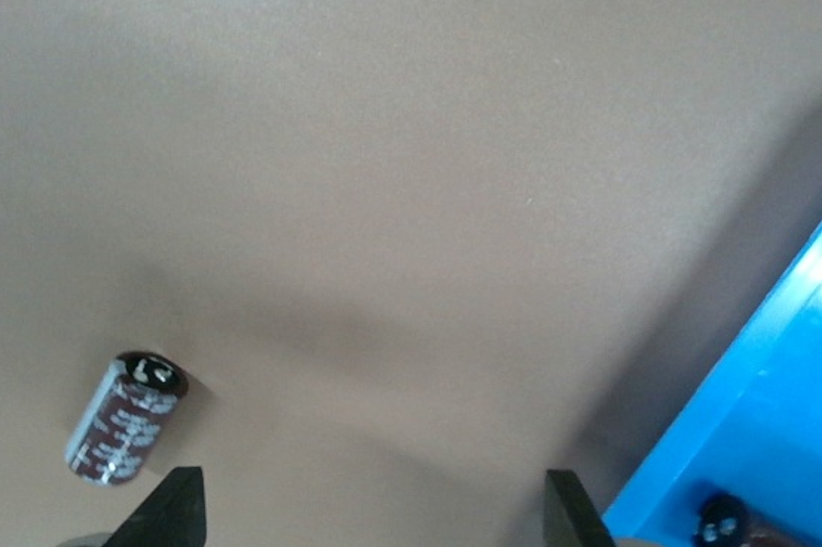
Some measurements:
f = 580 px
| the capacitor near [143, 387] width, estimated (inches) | 1.1 |
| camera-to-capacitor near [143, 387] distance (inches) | 8.4 |
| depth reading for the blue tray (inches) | 9.4 |
